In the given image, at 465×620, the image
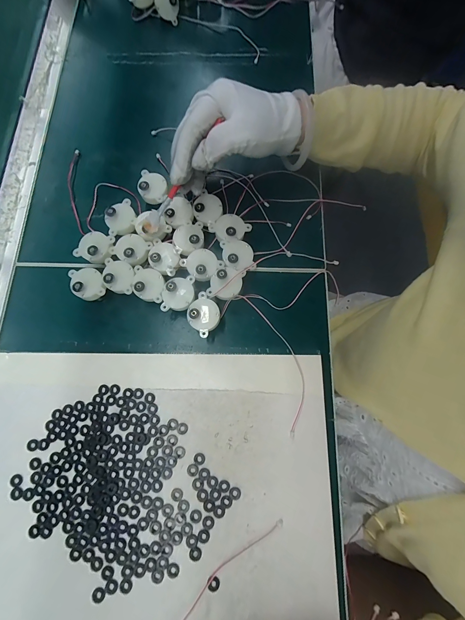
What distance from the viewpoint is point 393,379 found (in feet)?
0.745

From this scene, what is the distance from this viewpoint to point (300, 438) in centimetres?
26.6

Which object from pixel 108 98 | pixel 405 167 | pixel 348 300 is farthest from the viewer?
pixel 348 300

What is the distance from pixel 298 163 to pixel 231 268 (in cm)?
13.9

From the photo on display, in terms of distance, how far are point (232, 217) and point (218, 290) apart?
0.084 meters

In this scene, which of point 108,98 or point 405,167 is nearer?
point 405,167

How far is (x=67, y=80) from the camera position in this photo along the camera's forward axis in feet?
1.230

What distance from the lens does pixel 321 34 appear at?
0.629 meters

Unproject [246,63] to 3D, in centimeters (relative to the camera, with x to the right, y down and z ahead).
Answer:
(1.9, -33.9, 38.1)

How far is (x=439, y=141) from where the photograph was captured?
26.7 cm

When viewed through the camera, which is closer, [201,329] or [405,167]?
[201,329]

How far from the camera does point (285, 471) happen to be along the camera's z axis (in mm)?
258

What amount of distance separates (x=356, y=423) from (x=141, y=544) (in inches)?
8.92

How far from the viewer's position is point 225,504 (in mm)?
253

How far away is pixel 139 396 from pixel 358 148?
34.5cm

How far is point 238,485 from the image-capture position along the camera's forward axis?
0.257 metres

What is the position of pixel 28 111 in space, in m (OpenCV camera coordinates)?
(-0.265, -0.259, 0.362)

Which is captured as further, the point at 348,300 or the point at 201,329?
the point at 348,300

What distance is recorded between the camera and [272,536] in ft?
0.800

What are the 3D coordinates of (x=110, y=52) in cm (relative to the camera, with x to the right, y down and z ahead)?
(-17.2, -36.4, 39.3)

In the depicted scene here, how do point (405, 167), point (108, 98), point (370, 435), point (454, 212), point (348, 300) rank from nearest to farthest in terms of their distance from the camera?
1. point (454, 212)
2. point (370, 435)
3. point (405, 167)
4. point (108, 98)
5. point (348, 300)

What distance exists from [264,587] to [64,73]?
2.056ft

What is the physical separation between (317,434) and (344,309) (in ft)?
0.878
